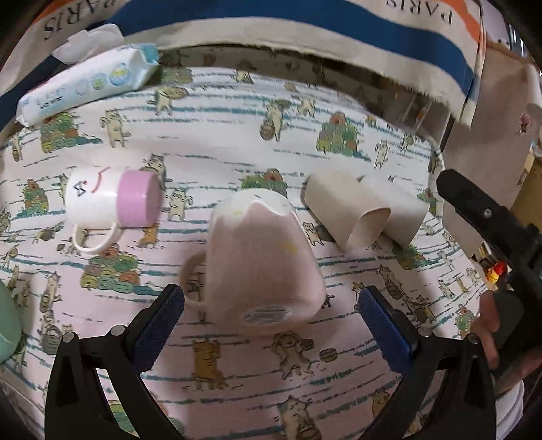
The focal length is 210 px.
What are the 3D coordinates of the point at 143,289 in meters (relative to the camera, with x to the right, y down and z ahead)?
(-0.118, 0.059, 0.162)

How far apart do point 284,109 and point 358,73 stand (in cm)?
31.2

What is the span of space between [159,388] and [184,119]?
260 millimetres

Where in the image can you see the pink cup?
[261,261]

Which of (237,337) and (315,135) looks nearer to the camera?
(237,337)

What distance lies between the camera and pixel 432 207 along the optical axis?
381 mm

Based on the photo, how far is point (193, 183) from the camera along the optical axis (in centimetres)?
26.1

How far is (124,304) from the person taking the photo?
0.475ft

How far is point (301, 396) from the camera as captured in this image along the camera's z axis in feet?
0.386

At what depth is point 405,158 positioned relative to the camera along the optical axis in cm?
33.1

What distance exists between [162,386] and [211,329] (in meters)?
0.066

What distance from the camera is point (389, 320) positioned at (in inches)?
2.75

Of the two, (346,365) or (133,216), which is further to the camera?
(133,216)

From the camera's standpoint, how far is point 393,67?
8.47 inches

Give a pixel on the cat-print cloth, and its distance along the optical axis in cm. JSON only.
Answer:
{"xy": [237, 142], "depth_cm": 23.7}

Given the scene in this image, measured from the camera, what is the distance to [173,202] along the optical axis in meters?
0.258

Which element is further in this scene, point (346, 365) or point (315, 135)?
point (315, 135)

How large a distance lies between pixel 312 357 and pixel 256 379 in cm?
4.9

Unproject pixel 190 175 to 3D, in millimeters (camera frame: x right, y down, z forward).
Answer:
(-103, -65, 252)
